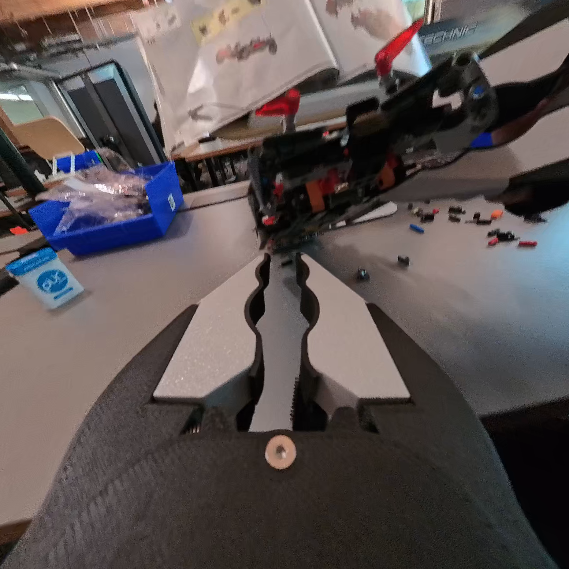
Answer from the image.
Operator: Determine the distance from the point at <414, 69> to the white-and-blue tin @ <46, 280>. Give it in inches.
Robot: 22.7 in
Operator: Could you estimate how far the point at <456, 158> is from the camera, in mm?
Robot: 139 mm
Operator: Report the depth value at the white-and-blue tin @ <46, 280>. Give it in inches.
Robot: 13.3 in
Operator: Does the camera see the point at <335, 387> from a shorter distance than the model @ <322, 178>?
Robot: yes
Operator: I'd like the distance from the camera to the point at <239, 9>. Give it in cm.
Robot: 31.7 cm
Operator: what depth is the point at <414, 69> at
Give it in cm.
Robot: 32.6 cm
